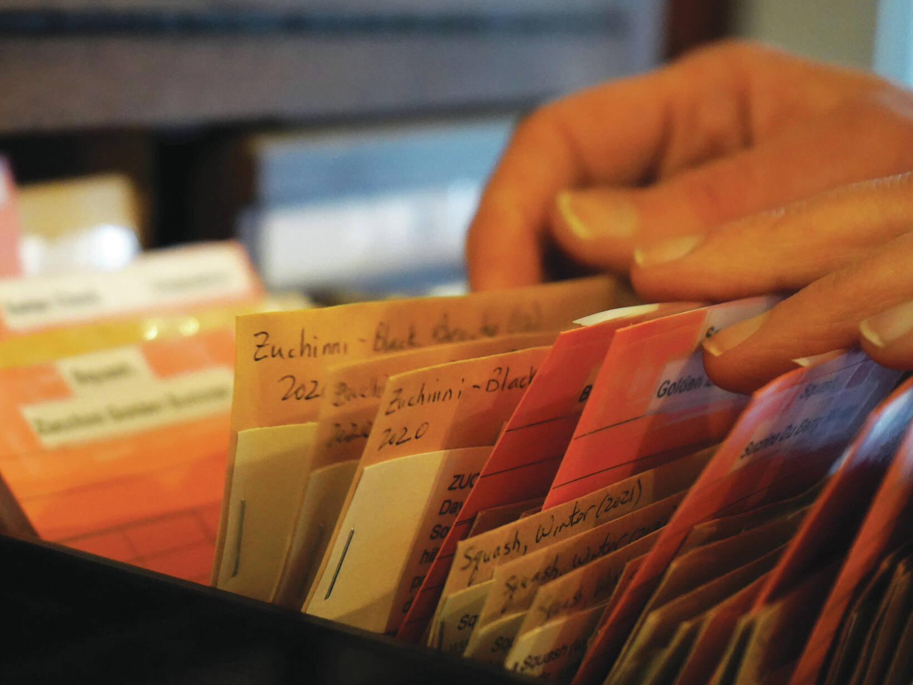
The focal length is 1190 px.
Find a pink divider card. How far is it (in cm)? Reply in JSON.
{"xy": [755, 472], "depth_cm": 19.3}
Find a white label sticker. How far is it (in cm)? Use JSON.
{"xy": [125, 287], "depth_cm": 29.5}
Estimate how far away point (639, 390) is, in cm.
19.5
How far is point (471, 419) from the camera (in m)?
0.199
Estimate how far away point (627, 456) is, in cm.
19.9
